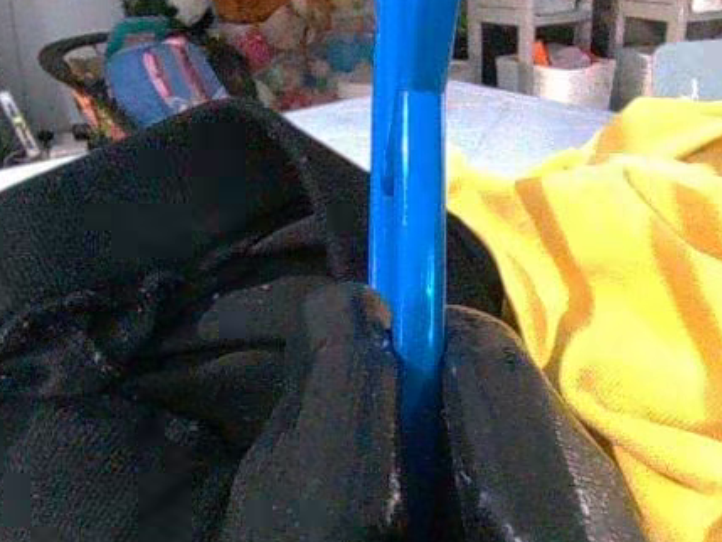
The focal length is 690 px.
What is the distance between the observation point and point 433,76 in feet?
0.289

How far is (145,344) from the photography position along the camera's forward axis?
0.711 ft

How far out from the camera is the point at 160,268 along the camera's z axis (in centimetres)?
22.1

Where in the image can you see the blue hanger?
(418, 133)

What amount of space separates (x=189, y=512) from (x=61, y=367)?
0.196 ft

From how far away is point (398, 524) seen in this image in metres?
0.059

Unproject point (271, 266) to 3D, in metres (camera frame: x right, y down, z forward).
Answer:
(-0.030, -0.001, 0.231)

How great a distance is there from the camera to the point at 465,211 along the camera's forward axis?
0.729ft

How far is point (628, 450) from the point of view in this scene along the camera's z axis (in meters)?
0.155

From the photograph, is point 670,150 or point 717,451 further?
point 670,150

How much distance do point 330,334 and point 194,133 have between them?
0.512 feet

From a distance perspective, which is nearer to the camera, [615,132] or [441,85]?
[441,85]

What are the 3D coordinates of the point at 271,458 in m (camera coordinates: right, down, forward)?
(-0.009, 0.018, 0.066)

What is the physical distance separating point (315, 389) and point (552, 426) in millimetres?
24

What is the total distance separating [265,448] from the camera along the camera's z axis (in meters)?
0.069

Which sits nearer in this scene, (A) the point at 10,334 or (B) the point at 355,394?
(B) the point at 355,394

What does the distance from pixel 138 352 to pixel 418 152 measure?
0.156 meters

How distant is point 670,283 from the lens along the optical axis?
6.50 inches
